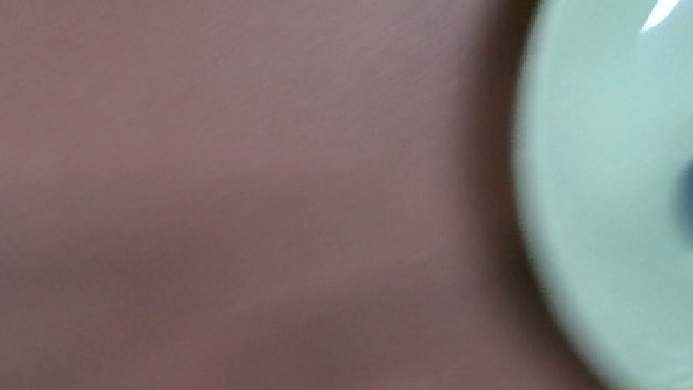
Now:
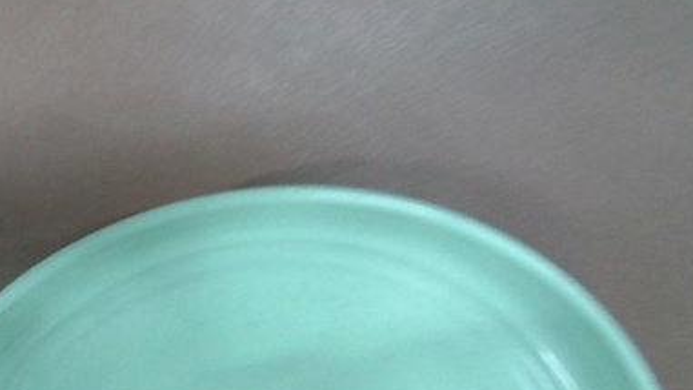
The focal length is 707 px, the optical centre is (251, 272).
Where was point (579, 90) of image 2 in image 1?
out of view
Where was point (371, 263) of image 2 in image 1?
out of view
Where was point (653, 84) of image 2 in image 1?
out of view
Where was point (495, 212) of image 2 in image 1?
out of view
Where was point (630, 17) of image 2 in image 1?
out of view
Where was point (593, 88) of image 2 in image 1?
out of view
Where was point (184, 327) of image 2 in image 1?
out of view
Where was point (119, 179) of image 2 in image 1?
out of view
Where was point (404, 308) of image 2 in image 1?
out of view
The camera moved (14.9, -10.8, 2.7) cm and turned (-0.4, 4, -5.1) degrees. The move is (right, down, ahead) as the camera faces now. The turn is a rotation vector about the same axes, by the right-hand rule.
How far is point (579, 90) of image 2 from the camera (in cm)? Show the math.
In image 1: out of view, so can't triangulate
Depth ≈ 17.2 cm
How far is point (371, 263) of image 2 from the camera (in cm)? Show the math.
In image 1: out of view, so can't triangulate
Depth ≈ 16.9 cm
